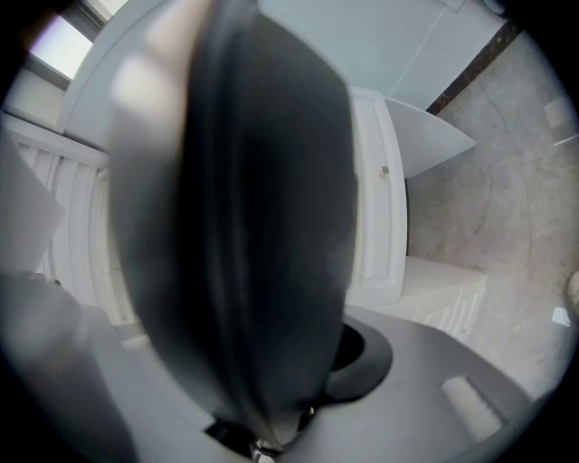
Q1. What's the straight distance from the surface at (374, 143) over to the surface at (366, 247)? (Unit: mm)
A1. About 245 mm.

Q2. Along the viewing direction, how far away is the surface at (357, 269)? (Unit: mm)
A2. About 268 mm.

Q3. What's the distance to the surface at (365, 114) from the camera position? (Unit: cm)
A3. About 26.1 cm.

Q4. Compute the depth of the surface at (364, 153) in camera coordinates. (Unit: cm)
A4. About 26.3 cm.

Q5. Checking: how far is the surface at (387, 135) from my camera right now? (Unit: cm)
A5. About 25.9 cm.

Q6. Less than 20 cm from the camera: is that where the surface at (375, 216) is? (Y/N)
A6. N.

